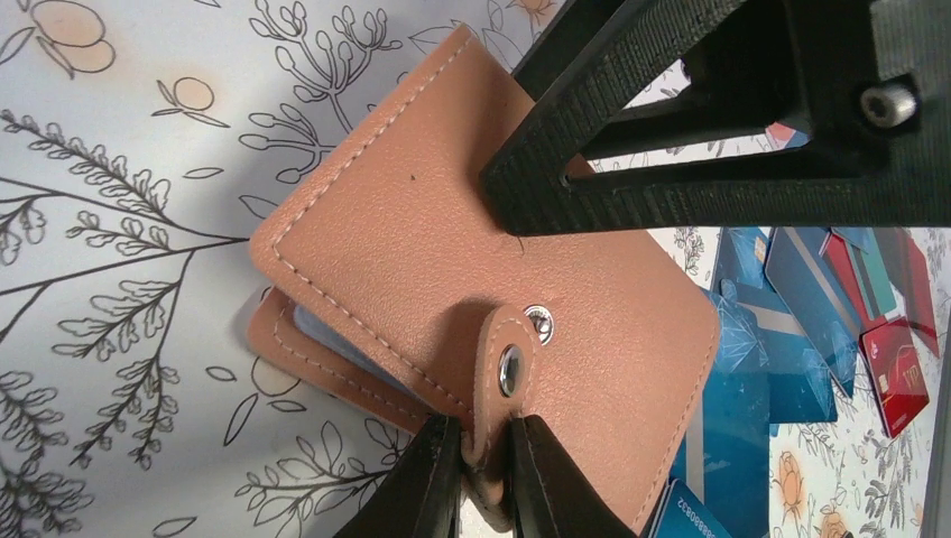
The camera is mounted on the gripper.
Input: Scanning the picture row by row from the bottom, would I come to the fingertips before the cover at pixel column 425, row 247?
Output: Yes.
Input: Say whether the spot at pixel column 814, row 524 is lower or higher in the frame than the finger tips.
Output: Lower.
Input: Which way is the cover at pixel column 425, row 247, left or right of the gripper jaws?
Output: Left.
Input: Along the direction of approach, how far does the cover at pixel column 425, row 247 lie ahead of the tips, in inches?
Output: Around 0.4 in.
